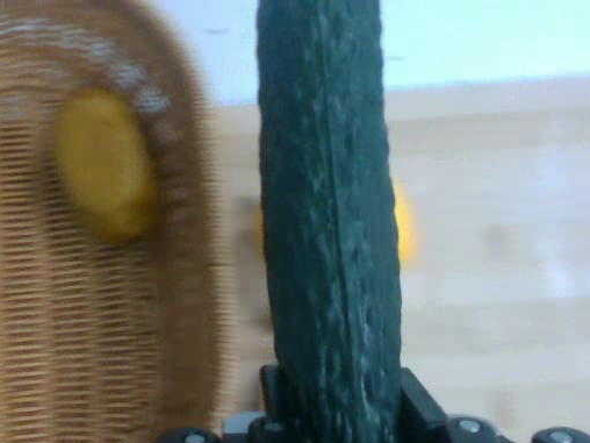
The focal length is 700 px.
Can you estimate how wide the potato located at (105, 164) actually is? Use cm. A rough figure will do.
5 cm
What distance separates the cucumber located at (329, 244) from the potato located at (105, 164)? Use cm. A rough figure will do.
25 cm
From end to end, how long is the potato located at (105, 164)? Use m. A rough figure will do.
0.09 m
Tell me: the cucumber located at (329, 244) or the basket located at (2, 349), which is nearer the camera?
The cucumber
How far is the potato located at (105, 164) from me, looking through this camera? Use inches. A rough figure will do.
15 in
